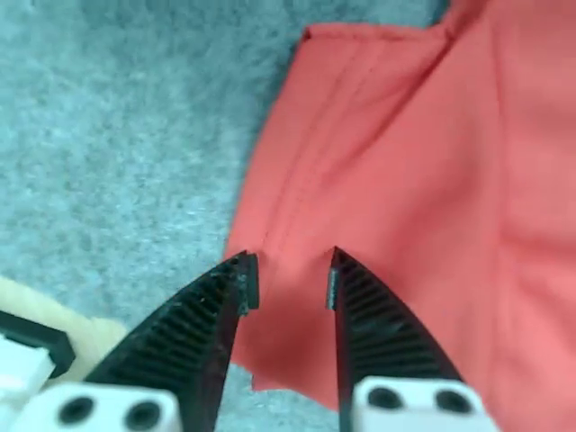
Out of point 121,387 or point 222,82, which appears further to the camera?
point 222,82

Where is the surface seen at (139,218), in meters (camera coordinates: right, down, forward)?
(-0.044, 0.002, 0.126)

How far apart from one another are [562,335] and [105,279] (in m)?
0.153

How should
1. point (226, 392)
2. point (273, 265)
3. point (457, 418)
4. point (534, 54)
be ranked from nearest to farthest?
point (457, 418) → point (534, 54) → point (273, 265) → point (226, 392)

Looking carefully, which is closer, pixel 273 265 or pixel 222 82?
pixel 222 82

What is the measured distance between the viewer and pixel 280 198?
0.122 metres

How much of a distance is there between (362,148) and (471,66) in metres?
0.035

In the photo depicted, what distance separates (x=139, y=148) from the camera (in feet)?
0.379

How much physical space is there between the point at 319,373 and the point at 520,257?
0.077m

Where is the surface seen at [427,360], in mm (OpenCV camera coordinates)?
(31, 32, 86)

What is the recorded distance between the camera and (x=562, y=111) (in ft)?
0.363

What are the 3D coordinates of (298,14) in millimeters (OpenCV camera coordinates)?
(4, -48, 101)

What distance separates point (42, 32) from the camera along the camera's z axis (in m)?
0.102

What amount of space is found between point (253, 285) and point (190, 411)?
50mm

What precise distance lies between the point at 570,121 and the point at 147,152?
11.7cm

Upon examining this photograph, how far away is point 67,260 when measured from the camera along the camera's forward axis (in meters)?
0.133

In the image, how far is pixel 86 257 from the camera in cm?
13.2

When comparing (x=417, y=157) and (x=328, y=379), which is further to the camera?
(x=328, y=379)

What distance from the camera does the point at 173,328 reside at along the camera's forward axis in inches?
3.81

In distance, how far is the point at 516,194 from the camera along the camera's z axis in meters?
0.122

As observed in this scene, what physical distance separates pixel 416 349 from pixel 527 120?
7.1 centimetres

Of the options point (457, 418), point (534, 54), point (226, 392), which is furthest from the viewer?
point (226, 392)

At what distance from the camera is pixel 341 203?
4.81 inches
